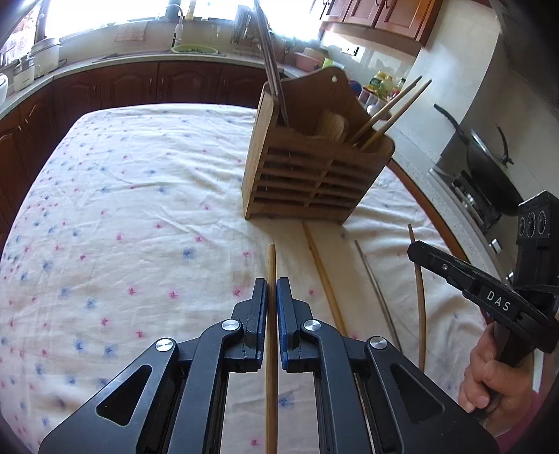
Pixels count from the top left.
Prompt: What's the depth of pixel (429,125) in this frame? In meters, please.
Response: About 0.620 m

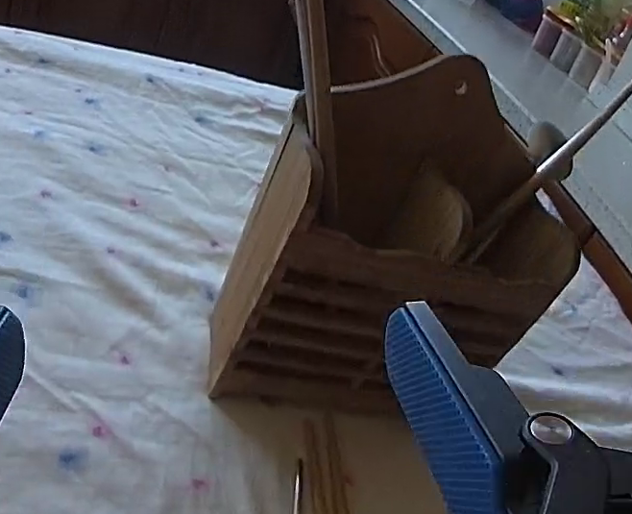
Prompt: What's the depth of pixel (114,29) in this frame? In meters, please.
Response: About 1.217 m

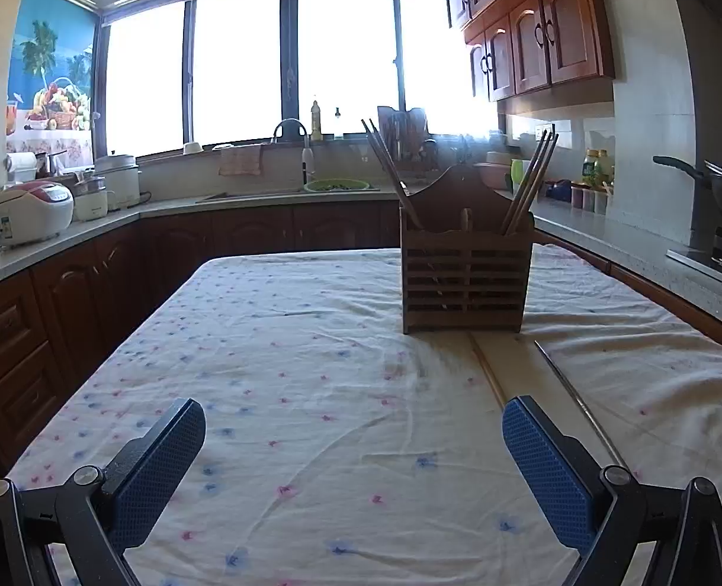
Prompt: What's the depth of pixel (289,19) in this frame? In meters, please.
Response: About 1.761 m

